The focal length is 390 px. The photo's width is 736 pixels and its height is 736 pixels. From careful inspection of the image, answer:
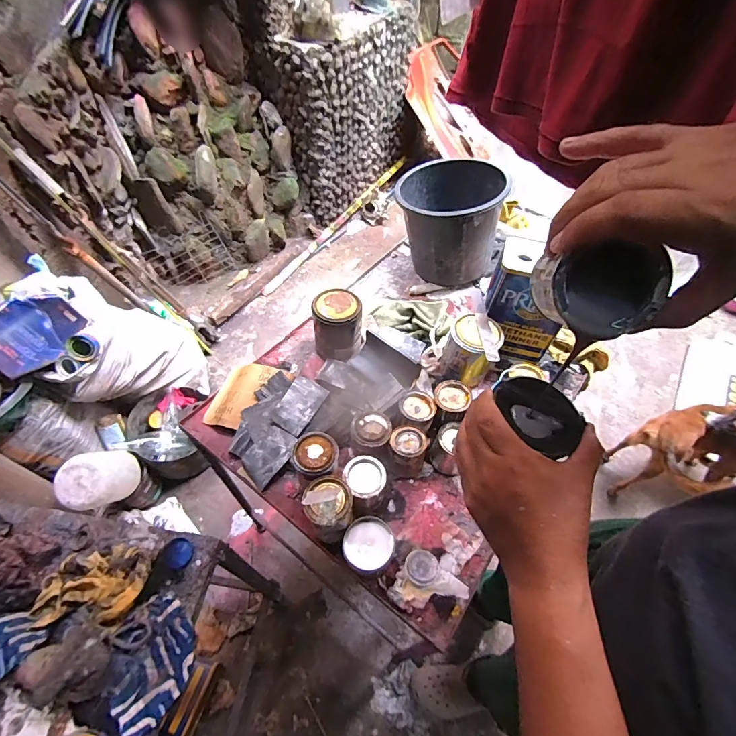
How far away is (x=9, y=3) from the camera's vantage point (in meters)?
1.24

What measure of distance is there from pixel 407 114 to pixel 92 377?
239.2 centimetres

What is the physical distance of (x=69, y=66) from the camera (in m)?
1.44

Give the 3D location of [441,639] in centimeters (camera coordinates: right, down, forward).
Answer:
(11.0, 40.6, 57.4)

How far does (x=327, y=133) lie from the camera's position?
1.97 metres

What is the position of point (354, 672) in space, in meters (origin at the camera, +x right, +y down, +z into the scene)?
(-0.037, 0.880, 1.110)

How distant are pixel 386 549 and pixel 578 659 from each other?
363 millimetres

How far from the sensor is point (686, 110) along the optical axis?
0.30 meters

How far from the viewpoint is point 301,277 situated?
2.10 metres

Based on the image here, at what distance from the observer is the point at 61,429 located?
118.3 centimetres

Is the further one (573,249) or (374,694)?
(374,694)

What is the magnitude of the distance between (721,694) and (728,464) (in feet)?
4.62

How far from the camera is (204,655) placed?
43.48 inches

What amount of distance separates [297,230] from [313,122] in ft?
1.85

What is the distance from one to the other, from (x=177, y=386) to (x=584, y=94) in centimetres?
149.4

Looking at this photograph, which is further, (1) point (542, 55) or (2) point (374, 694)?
(2) point (374, 694)

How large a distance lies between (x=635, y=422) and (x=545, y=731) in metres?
1.66

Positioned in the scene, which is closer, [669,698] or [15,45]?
[669,698]

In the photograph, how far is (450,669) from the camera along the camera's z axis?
1.07 meters

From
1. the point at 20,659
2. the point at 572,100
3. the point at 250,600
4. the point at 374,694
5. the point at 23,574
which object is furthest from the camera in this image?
the point at 250,600

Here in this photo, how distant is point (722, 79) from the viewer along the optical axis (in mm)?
283

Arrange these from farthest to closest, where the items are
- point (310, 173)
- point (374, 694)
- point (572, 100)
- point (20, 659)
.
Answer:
point (310, 173)
point (374, 694)
point (20, 659)
point (572, 100)

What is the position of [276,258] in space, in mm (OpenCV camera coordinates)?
(-507, -606, 2158)
